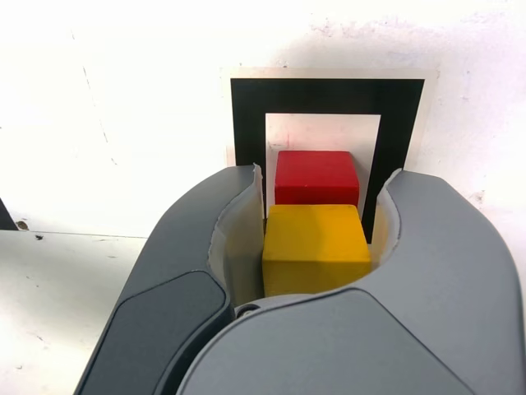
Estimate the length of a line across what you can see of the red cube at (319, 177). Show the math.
True size ≈ 4.0 cm
Endpoints: (275, 176), (358, 179)
Apparent size = √((358 − 275)² + (179 − 176)²) = 83 px
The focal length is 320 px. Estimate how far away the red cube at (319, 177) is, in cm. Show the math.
Depth = focal length × true size / apparent size = 320 × 4.0 / 83 = 15.4 cm
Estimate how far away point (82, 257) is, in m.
0.248
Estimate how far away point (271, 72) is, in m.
0.162
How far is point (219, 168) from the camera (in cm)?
19.5
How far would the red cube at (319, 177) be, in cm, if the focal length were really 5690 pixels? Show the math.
Depth = focal length × true size / apparent size = 5690 × 4.0 / 83 = 274.2 cm
